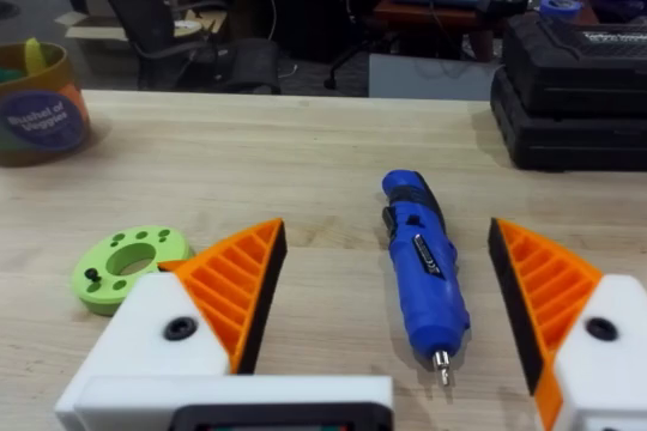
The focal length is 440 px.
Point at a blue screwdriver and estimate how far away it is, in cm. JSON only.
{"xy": [424, 269], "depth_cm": 32.6}
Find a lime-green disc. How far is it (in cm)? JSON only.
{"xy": [124, 263], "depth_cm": 37.8}
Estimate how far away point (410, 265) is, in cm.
33.3
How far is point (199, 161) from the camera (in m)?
0.512
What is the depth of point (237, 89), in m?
1.687
